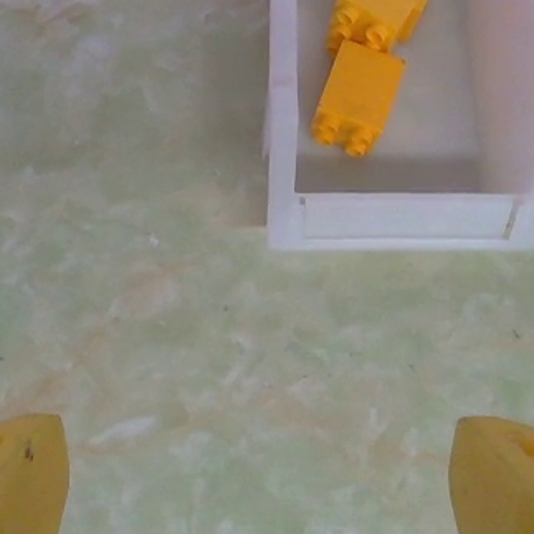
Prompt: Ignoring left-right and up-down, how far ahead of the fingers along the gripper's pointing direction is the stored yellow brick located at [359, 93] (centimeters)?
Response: 21.7 centimeters.

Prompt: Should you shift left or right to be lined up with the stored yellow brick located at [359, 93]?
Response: Right.

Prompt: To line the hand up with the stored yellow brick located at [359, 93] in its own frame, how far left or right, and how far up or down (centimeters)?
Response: Right: 4.4 centimeters, then down: 2.9 centimeters.

